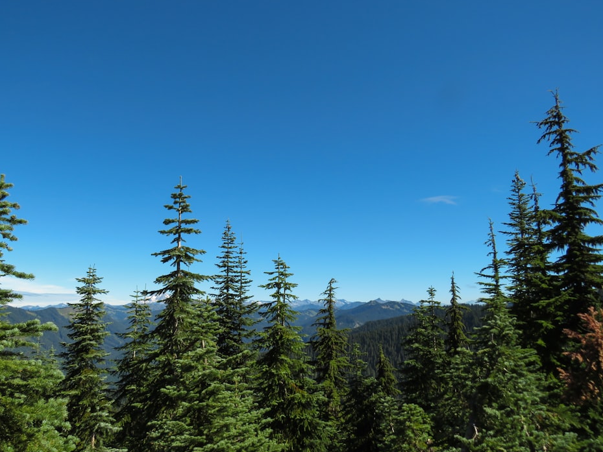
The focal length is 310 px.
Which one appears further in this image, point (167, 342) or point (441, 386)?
point (441, 386)

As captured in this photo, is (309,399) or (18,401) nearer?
(18,401)

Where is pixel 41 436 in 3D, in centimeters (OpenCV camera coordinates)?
(-808, 655, 949)

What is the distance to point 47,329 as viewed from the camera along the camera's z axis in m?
9.51

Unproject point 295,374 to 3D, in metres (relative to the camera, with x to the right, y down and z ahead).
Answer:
(-0.46, 9.49, 19.95)

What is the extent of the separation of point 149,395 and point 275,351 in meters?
6.93

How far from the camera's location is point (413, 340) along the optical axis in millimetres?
28412

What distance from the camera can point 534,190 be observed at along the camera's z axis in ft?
93.5

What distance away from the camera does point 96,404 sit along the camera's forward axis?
1956 centimetres

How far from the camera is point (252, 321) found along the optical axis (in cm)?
2594

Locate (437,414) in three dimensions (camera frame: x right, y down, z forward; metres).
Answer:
(7.01, 9.82, 16.51)

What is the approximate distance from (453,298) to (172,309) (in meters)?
25.6

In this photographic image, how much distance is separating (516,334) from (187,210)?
15.5 metres

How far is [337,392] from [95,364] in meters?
20.6

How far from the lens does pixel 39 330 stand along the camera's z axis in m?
9.58

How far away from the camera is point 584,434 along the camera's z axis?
36.2ft

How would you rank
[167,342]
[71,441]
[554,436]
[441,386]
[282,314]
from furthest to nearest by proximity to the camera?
[441,386]
[282,314]
[167,342]
[71,441]
[554,436]

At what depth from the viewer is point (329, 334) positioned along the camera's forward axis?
96.3ft

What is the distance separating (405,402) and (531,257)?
15.1 metres

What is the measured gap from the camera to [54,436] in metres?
9.91

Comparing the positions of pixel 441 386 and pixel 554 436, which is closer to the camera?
pixel 554 436

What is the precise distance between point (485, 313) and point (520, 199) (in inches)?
774

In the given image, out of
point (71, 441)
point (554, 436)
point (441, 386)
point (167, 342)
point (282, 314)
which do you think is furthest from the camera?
point (441, 386)
